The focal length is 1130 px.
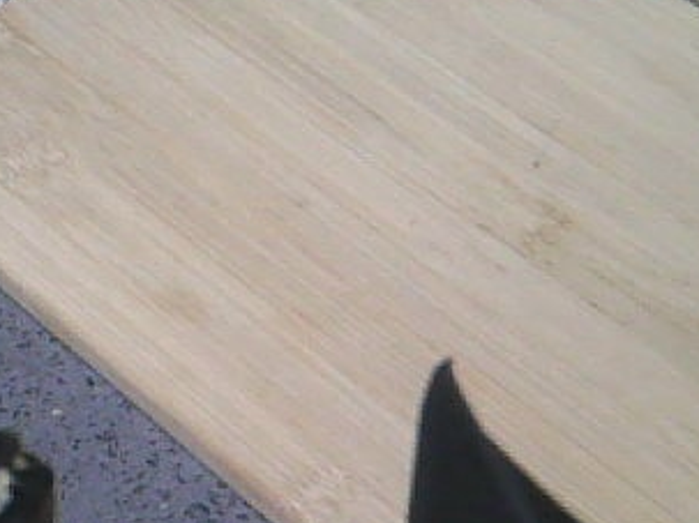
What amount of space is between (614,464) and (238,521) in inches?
4.09

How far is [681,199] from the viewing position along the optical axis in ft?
1.236

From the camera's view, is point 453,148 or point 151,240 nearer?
point 151,240

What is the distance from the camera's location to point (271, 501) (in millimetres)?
309

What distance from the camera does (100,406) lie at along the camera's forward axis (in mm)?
327

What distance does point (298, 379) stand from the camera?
324 millimetres

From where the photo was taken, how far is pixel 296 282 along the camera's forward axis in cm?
33.9

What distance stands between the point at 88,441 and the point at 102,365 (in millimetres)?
22

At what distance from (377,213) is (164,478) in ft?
0.339

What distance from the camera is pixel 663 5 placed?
1.369 feet

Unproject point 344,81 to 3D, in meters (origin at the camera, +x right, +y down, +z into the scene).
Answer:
(-0.001, -0.060, 0.378)

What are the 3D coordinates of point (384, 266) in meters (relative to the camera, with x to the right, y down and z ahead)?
(0.010, 0.001, 0.346)

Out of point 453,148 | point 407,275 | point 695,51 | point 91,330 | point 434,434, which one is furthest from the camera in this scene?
point 695,51

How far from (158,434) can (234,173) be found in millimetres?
84

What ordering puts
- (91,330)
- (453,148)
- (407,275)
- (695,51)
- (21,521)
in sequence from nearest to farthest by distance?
(21,521) < (91,330) < (407,275) < (453,148) < (695,51)

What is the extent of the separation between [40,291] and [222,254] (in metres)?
0.055

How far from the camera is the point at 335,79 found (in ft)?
1.240

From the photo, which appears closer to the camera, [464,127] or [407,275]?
[407,275]

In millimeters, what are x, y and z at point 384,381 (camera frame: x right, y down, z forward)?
(9, 34, 328)

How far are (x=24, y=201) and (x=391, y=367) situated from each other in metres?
0.120

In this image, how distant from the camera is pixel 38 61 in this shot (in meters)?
0.361

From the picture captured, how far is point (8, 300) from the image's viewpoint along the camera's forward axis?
337mm

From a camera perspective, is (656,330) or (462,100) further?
(462,100)
